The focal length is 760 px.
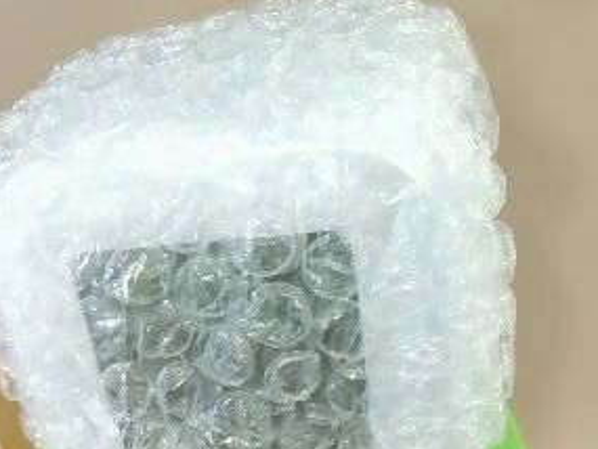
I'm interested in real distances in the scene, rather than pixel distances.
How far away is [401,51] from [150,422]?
0.064 m

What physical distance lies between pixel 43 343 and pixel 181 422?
0.023 m

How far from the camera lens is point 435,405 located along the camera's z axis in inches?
4.10

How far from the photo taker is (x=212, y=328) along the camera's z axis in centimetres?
10.1

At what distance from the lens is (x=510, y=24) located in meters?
0.458

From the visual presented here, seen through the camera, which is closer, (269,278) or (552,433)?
(269,278)

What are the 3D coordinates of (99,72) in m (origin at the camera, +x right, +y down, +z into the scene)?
(-0.030, -0.023, 0.111)

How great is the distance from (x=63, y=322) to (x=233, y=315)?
0.079 feet

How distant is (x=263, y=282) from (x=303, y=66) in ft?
0.096

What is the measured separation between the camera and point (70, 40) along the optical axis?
0.515 meters

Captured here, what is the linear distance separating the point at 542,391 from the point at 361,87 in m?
0.428

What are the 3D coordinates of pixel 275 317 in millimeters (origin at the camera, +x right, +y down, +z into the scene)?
(-3, 12, 100)

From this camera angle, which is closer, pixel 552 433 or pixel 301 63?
pixel 301 63

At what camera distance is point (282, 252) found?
95 millimetres

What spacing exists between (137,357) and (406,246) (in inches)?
1.59

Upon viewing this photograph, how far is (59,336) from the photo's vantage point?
103mm

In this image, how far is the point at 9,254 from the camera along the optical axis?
3.90 inches

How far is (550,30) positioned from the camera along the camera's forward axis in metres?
0.453

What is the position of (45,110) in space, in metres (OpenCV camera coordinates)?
(-0.037, -0.017, 0.106)

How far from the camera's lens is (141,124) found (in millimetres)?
95
